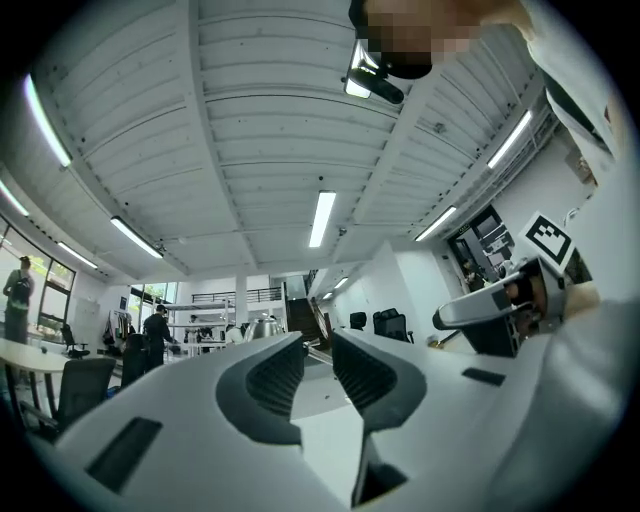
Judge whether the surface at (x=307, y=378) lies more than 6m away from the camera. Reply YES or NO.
NO
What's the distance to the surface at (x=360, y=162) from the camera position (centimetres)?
193.8cm
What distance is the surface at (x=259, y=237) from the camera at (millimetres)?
3030mm
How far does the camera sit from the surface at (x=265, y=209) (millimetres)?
2410mm
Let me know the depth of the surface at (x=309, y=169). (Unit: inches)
75.3in
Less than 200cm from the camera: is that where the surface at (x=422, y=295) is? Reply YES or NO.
NO
